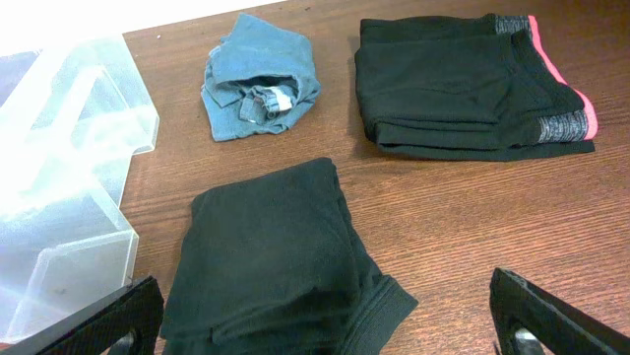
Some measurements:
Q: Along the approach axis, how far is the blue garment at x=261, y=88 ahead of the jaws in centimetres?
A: Around 24.5 cm.
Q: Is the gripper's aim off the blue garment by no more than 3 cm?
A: No.
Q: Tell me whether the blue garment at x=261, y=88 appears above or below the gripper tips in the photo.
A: Above.
